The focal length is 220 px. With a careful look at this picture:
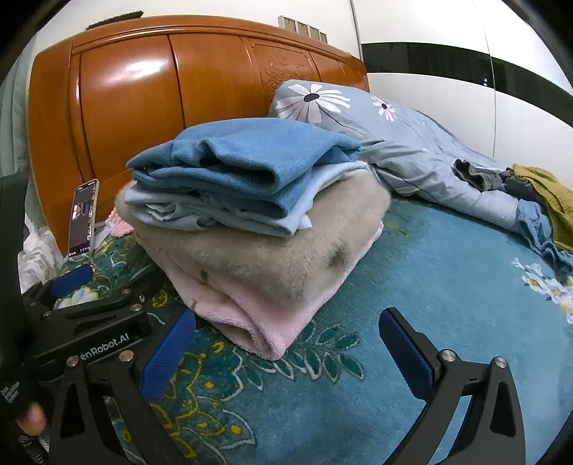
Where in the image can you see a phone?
(83, 218)

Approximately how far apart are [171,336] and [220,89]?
629 mm

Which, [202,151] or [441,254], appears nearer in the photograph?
[202,151]

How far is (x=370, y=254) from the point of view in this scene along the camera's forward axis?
0.252m

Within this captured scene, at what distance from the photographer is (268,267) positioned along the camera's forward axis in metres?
0.130

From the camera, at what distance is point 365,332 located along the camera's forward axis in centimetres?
16.7

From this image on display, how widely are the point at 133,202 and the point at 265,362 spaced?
0.193 m

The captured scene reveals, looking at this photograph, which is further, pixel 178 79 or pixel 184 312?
pixel 178 79

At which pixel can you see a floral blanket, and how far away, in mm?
[448, 286], 195 mm

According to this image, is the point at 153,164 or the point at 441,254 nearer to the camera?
the point at 153,164

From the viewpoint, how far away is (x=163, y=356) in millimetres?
73

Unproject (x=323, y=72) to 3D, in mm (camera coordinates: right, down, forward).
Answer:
(166, -777, 748)

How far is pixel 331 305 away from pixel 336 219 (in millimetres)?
85

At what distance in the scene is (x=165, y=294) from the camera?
0.682 feet

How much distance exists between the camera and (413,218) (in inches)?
12.69

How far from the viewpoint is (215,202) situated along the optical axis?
0.145 metres

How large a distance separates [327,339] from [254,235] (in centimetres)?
10.2

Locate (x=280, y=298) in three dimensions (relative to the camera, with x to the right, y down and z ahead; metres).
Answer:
(-0.003, 0.032, 0.133)

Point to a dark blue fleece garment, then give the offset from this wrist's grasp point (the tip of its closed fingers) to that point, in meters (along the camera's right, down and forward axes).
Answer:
[247, 157], offset (-0.023, -0.088, -0.011)

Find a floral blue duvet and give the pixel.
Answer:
(412, 142)

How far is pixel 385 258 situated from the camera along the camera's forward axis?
0.243 m
